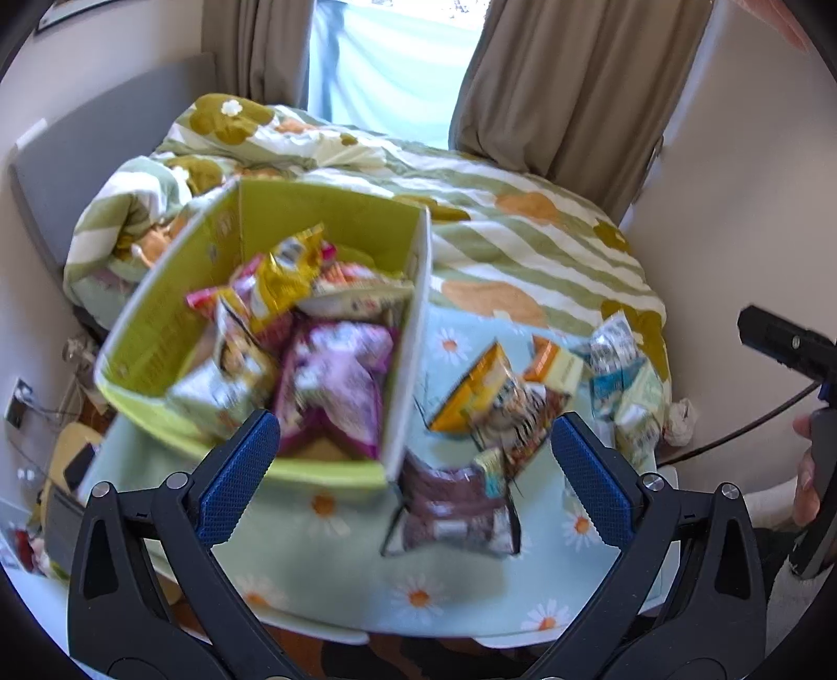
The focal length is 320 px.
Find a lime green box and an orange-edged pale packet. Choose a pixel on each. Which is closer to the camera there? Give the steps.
Lime green box: at (152, 341), depth: about 23.0 cm
Orange-edged pale packet: at (472, 397), depth: about 30.5 cm
Depths: 23.0 < 30.5
Closer to the camera: lime green box
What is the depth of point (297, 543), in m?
0.228
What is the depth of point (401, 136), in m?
1.374
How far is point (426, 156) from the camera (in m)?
1.044
